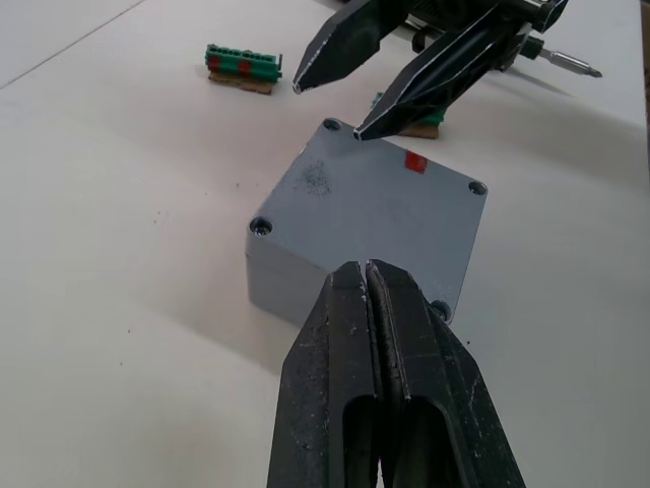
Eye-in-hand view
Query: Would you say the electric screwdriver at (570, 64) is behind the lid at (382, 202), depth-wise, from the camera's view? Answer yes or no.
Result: Yes.
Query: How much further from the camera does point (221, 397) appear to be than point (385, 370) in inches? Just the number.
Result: 3.6
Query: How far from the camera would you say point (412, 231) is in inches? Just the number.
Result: 5.7
